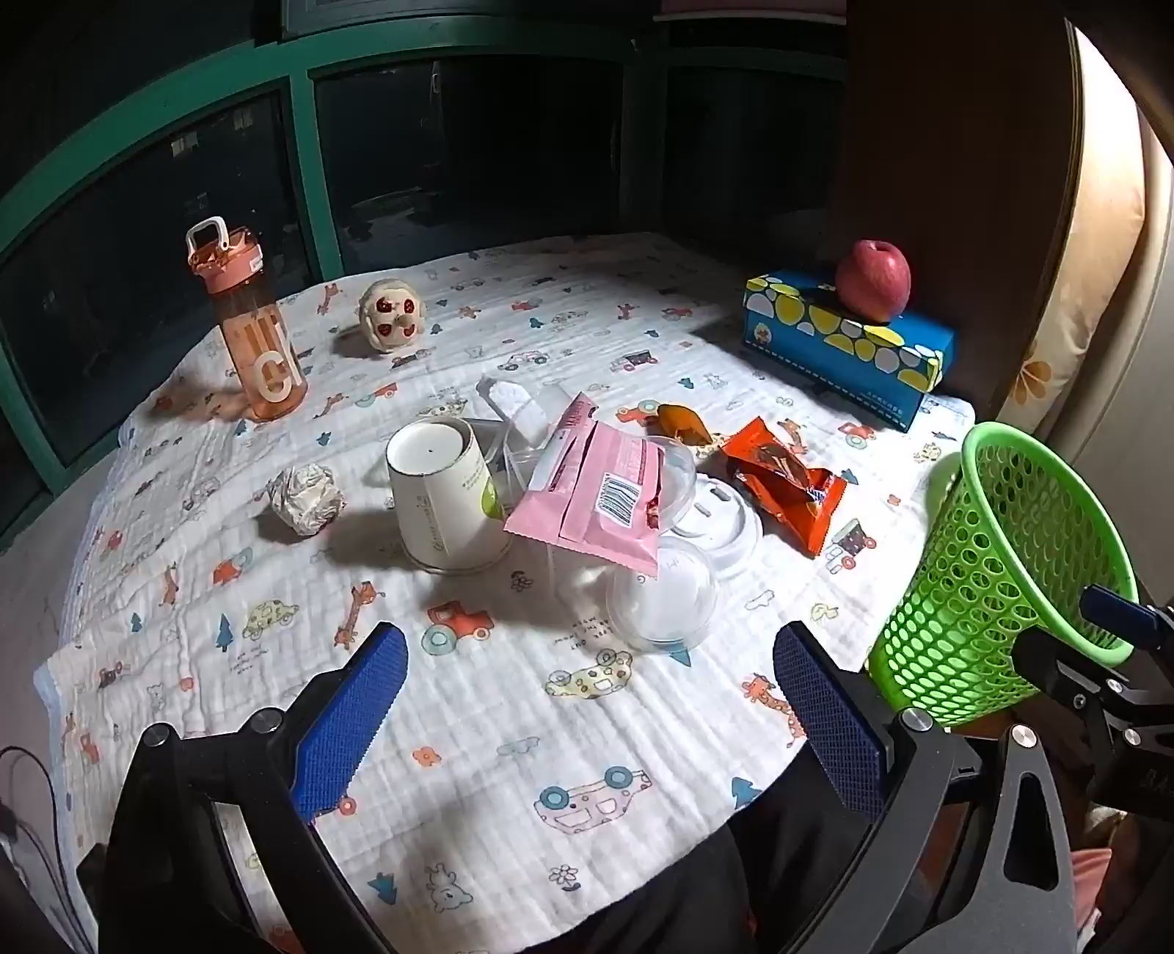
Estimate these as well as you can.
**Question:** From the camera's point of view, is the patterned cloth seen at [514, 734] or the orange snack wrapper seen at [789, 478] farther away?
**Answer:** The orange snack wrapper

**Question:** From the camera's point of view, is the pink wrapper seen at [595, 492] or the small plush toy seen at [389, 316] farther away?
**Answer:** The small plush toy

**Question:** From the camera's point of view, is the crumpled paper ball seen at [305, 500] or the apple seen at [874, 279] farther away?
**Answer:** The apple

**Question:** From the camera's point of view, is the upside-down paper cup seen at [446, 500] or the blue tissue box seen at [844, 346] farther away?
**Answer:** The blue tissue box

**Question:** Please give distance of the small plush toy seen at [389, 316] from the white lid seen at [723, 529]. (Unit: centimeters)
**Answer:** 42.5 cm

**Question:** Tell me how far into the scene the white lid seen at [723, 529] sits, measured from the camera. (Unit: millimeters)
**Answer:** 285 mm

